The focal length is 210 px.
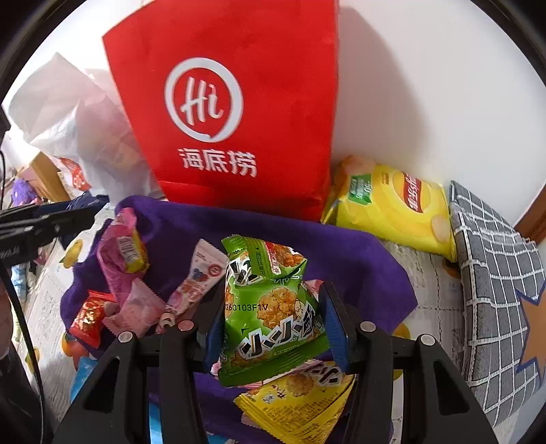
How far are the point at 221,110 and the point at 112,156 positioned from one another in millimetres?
197

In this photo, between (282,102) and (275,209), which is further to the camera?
(275,209)

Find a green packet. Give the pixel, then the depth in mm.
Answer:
[270, 307], 85 mm

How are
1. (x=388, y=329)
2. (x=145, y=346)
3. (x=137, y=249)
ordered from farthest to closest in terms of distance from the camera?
(x=137, y=249), (x=388, y=329), (x=145, y=346)

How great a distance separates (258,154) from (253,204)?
0.213 ft

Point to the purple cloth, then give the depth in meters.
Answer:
(358, 253), 0.192 meters

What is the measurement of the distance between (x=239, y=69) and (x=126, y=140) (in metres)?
0.22

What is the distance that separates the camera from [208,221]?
23.6 cm

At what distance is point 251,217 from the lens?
8.68 inches

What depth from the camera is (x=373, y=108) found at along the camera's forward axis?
8.12 inches

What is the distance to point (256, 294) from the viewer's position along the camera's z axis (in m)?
0.09

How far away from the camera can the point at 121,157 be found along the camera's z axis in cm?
22.6

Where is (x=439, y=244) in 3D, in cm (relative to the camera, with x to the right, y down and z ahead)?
(19.4, 1.4, 19.8)

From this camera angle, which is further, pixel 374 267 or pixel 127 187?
pixel 127 187

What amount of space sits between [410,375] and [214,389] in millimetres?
162

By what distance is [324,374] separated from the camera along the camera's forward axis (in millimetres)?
98

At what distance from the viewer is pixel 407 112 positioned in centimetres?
19.2

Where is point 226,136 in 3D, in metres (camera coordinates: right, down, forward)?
(-0.045, -0.085, 0.170)

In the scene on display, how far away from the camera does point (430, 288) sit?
0.19 metres
